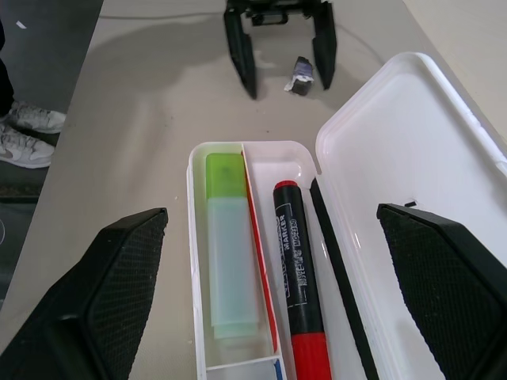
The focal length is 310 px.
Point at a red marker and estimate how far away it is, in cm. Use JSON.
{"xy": [295, 302], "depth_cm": 17.3}
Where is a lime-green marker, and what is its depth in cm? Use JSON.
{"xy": [226, 246], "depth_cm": 18.9}
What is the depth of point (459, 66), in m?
0.379
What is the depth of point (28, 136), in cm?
94.3
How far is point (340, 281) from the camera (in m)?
0.192
